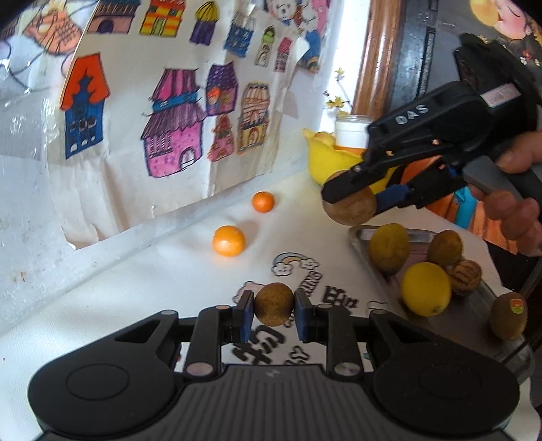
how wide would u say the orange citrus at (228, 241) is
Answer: 3.4 cm
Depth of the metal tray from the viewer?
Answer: 22.7 cm
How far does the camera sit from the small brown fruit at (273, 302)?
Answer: 13.9 cm
